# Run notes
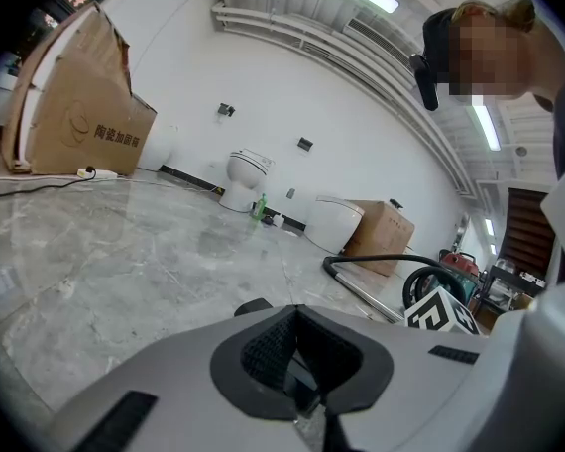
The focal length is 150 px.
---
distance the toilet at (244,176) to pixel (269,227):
18 inches.
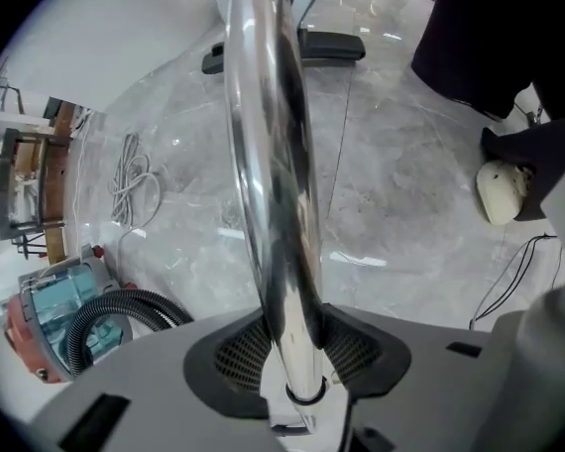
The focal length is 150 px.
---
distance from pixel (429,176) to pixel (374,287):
8 inches.
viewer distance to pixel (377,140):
7 inches.
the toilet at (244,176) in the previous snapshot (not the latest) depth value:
45 inches.
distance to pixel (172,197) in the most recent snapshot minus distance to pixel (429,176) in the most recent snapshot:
4 inches.
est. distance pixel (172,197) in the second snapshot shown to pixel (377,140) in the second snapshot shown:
15 inches.
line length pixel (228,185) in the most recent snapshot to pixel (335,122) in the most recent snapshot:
8 inches.
